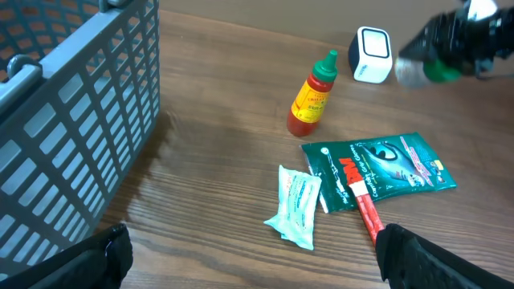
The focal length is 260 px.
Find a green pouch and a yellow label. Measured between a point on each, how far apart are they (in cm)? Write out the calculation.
Green pouch: pixel (402, 169), depth ≈ 50.6 cm
Yellow label: pixel (307, 107), depth ≈ 46.8 cm
Difference in the image plane ≈ 22.5 cm
Depth difference = 50.6 − 46.8 = 3.8 cm
Straight-line distance = √(difference in the image plane² + depth difference²) = √(22.5² + 3.8²) = 22.8 cm
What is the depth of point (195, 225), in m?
0.393
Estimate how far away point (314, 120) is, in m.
0.493
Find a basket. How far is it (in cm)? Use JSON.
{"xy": [79, 44], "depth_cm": 18.8}
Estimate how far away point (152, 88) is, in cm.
39.5
